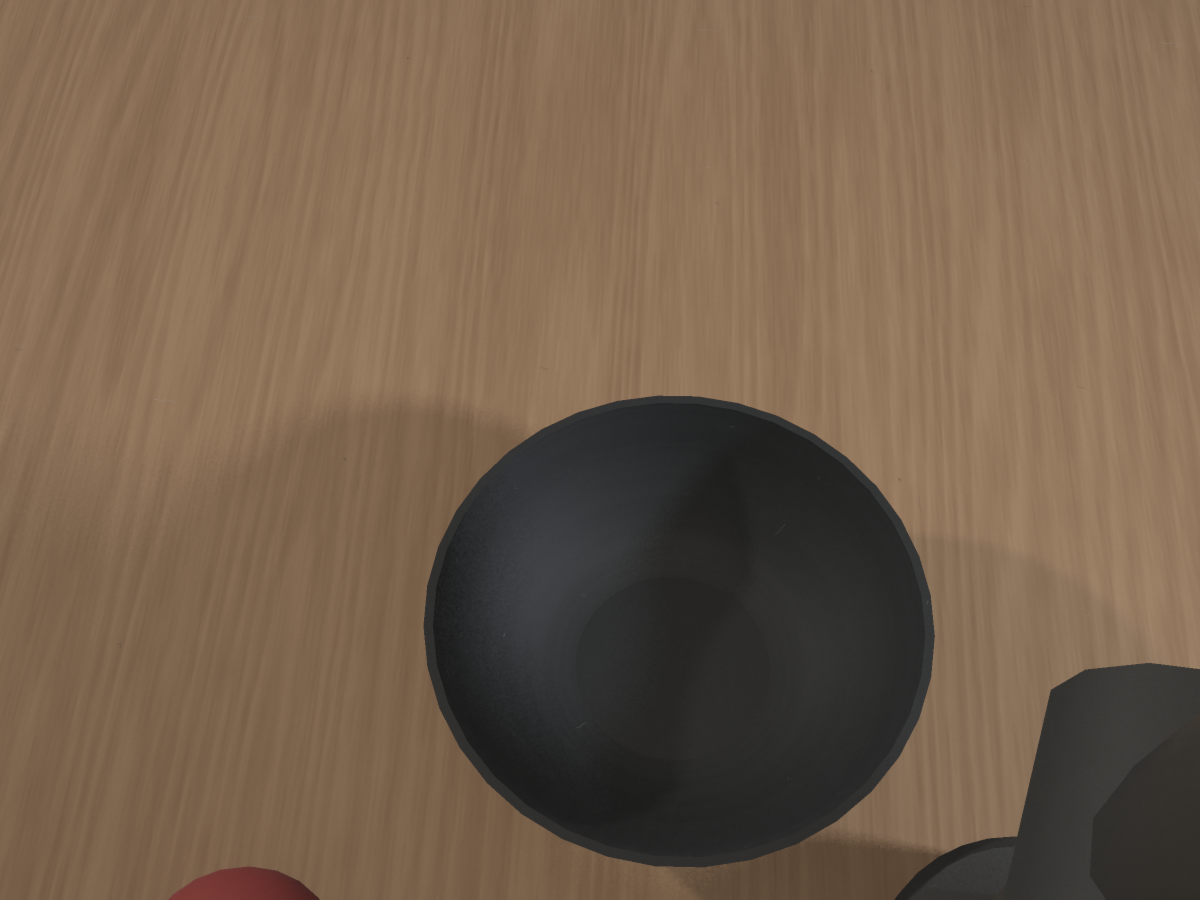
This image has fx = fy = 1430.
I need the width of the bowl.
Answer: About 0.160 metres across.
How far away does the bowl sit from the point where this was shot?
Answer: Maybe 0.500 metres.
